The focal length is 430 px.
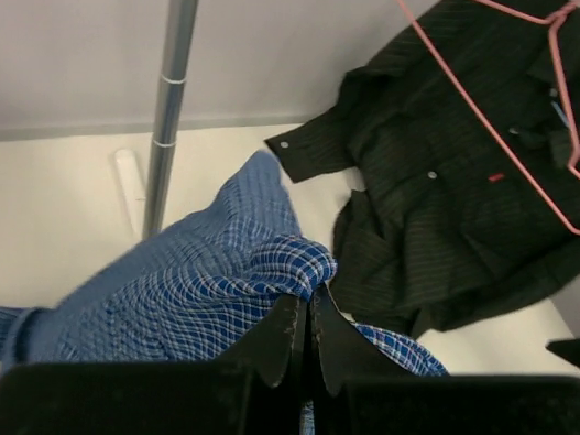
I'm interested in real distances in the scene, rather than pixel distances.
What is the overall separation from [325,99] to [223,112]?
0.212m

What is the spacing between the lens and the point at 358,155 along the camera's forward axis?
0.794m

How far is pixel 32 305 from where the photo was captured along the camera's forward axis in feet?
1.794

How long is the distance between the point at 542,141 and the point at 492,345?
34.3 cm

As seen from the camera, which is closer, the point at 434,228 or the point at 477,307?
the point at 477,307

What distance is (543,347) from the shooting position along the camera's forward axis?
0.735 m

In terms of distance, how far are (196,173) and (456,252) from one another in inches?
18.27

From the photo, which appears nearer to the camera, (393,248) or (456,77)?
(456,77)

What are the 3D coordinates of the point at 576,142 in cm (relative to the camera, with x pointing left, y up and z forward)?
(-36.4, 9.5, 53.3)

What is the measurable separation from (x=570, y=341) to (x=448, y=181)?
362 millimetres

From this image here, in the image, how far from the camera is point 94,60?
0.637 metres

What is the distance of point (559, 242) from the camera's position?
0.616 meters

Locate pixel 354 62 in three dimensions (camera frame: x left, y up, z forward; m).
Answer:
(-0.124, 0.295, 0.824)

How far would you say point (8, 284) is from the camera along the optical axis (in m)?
0.552

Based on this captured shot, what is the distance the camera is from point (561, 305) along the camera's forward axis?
81.9cm

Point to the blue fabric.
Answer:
[200, 287]

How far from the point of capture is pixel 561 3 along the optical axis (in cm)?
54.8

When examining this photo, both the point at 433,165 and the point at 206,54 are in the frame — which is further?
the point at 433,165
